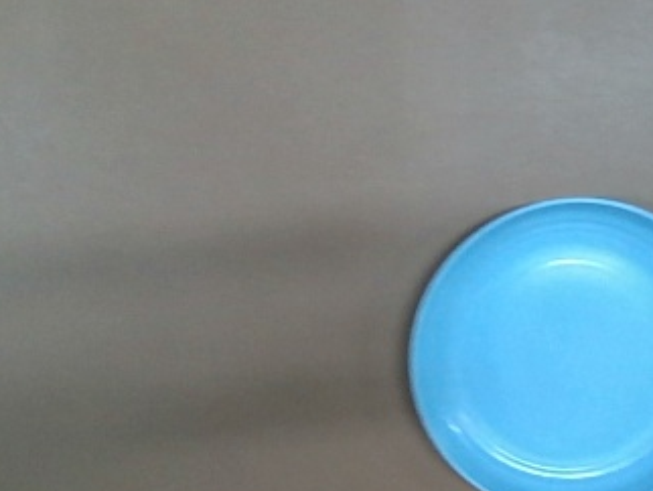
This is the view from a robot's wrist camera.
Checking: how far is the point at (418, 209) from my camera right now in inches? 18.9 inches
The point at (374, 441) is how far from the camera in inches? 19.7 inches
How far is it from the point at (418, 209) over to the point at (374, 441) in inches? 6.0 inches
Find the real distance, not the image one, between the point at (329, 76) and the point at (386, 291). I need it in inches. 5.3 inches
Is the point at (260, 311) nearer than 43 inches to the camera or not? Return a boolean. true
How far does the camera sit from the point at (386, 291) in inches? 19.2 inches
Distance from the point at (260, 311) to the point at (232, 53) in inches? 6.2 inches
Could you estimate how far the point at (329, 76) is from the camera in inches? 18.9 inches
